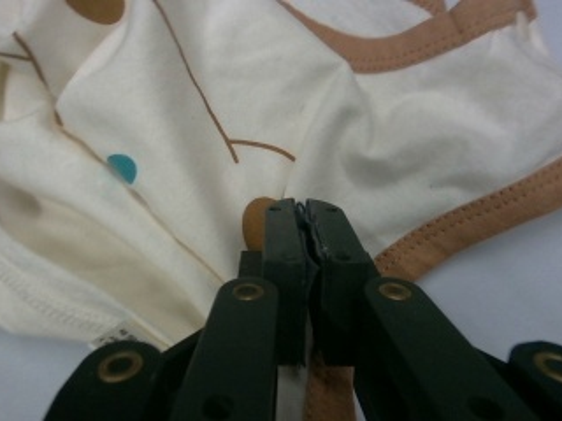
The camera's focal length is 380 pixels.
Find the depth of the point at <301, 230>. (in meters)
0.093 meters
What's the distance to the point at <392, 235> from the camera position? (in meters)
0.101 meters
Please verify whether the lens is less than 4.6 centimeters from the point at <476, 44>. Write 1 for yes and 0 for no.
0
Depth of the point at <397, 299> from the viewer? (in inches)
2.7 inches
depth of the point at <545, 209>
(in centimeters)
9.5 centimeters
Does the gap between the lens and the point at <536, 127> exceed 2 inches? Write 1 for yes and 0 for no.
1
